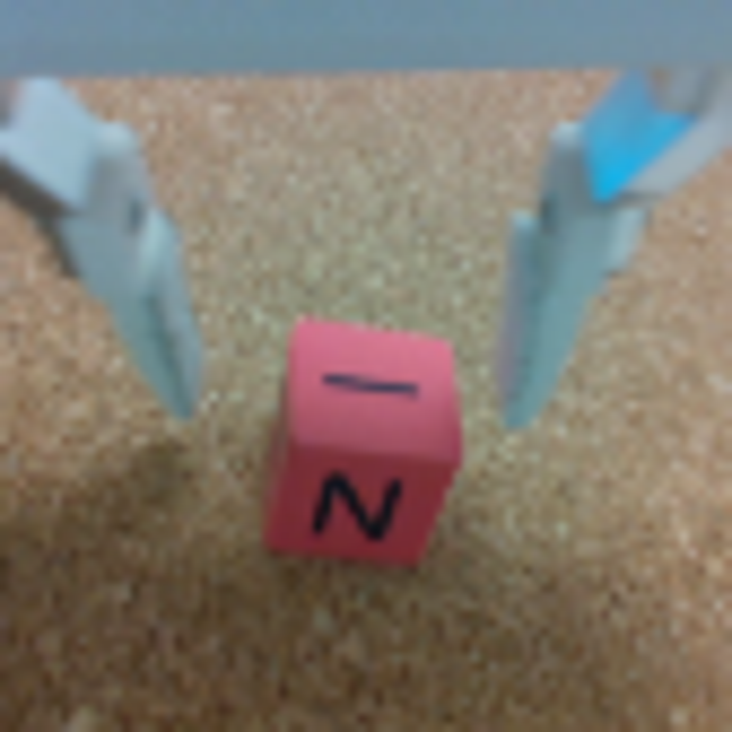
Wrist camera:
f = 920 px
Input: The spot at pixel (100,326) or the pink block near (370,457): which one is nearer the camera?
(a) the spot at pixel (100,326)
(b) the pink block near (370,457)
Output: b
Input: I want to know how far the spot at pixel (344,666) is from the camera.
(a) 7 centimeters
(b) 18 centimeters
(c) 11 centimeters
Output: b
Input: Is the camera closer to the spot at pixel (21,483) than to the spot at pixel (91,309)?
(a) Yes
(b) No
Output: a
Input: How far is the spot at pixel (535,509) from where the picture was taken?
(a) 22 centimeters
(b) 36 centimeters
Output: a
